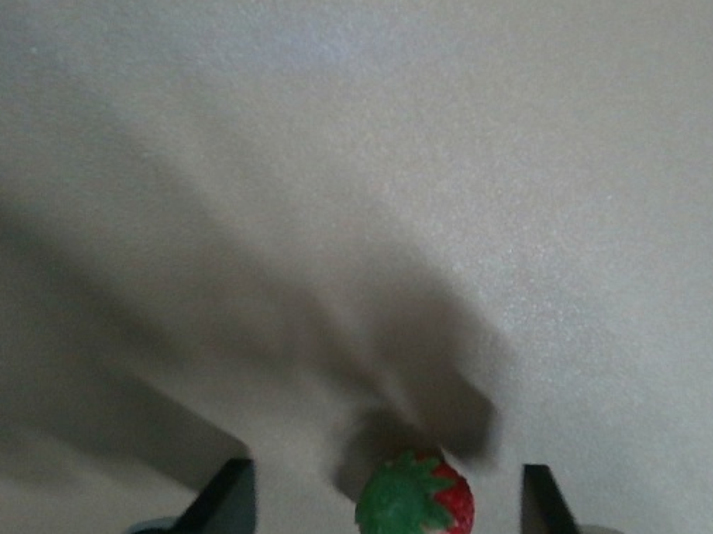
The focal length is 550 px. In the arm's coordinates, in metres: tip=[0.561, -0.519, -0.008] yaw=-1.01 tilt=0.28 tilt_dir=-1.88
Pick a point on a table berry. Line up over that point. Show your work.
Table berry: pixel (416, 514)
Going straight down, the gripper lands at: (388, 502)
Offset right in the image ~ 0.004 m
Offset up in the image ~ 0.018 m, after correcting for the viewing angle (in raw pixels, the point is below the landing spot)
Image right, in the arm's axes = (cos(yaw), sin(yaw)) = (cos(-1.01), sin(-1.01)) = (0.532, -0.847)
Image up, in the arm's axes = (-sin(yaw), cos(yaw)) = (0.847, 0.532)
Move = offset right * image right + offset up * image up = 0.004 * (0.532, -0.847) + 0.018 * (0.847, 0.532) = (0.017, 0.006) m
Target = tip + move = (0.561, -0.519) + (0.017, 0.006) = (0.578, -0.513) m
Distance to move = sqrt(0.017**2 + 0.006**2) = 0.018 m
Lined up before the move (within 0.02 m)? 0.018 < 0.02, so yes
